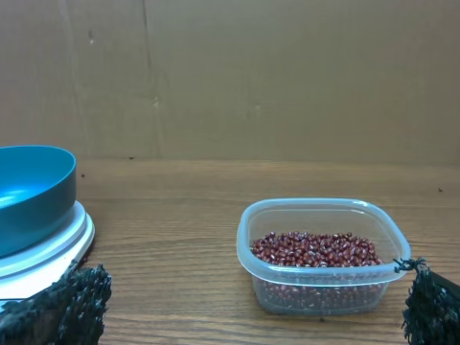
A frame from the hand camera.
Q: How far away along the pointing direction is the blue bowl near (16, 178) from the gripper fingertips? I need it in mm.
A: 281 mm.
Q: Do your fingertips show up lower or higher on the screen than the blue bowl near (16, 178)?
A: Lower.
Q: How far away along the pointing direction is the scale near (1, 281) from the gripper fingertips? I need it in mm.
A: 153 mm.
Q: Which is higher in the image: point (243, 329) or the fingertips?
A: The fingertips.
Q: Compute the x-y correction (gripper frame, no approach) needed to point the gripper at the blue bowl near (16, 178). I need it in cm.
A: Left by 31.6 cm, down by 10.2 cm.
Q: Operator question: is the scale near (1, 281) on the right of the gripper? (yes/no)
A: No.
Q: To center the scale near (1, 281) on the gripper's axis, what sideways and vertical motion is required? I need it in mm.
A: Left by 253 mm, down by 150 mm.
